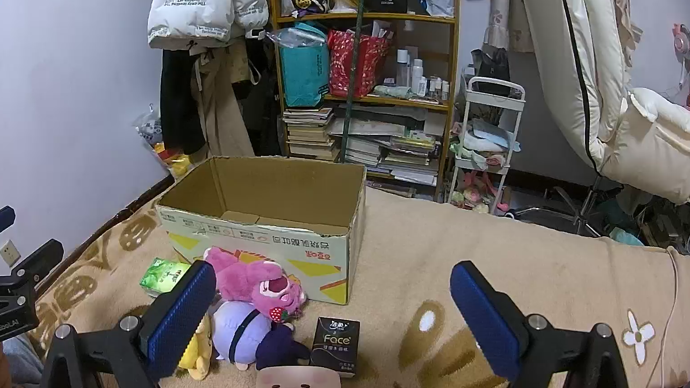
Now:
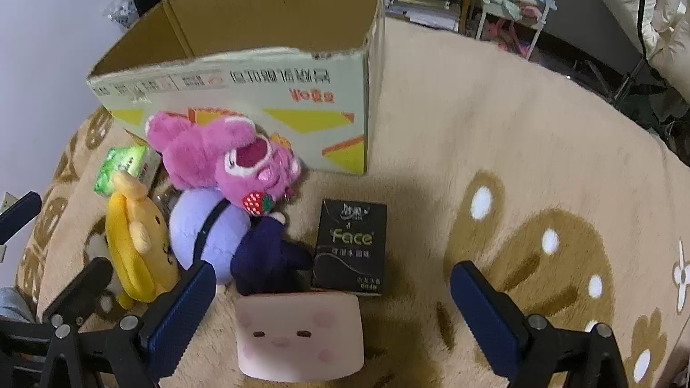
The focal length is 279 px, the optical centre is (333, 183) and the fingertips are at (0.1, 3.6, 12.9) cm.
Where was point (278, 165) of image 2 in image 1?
[293, 293]
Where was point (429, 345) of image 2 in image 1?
out of view
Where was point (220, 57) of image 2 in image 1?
[268, 227]
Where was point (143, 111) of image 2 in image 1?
[199, 242]
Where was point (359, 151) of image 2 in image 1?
[343, 289]
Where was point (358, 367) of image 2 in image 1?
out of view
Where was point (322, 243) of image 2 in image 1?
[317, 342]
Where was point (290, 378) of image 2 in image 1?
out of view
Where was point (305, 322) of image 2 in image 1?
[307, 379]
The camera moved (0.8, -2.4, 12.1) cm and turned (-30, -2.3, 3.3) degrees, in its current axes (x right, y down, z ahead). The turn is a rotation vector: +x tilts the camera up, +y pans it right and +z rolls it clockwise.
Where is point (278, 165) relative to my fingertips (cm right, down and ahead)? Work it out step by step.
In image 1: (293, 293)
Lens distortion: too large to triangulate
Depth ≈ 18.1 cm
Right of the camera = (x − centre x) × depth / focal length = (278 − 333) × 18.1 / 279 = -3.6 cm
Down from the camera = (y − centre y) × depth / focal length = (165 − 183) × 18.1 / 279 = -1.2 cm
From the fingertips = (right, down, depth) − fingertips = (-3.6, -1.2, 18.1) − (0.1, 3.6, 12.9) = (-3.7, -4.8, 5.2) cm
Would closing now pinch that exact spot? no
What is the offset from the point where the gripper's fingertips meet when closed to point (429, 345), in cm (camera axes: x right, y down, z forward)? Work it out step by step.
In image 1: out of view, so can't triangulate
Depth ≈ 16.1 cm
Right of the camera ≈ 6.6 cm
Down from the camera ≈ 11.3 cm
From the fingertips = (right, down, depth) − fingertips = (6.6, 11.3, 16.1) − (0.1, 3.6, 12.9) = (6.5, 7.7, 3.2) cm
Would closing now pinch that exact spot? no
